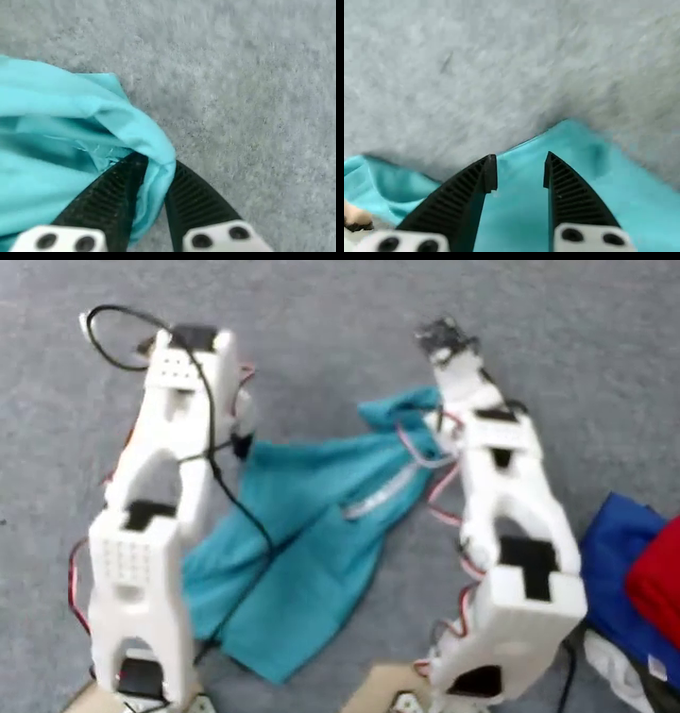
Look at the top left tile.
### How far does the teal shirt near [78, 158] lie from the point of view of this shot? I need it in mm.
130

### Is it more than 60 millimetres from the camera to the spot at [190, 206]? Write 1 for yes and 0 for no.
1

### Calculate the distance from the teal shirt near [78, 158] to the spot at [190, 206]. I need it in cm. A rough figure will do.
7

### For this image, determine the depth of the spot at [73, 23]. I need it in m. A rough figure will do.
0.14

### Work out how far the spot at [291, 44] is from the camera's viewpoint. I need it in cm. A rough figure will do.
18

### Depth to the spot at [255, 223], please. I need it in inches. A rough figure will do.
7

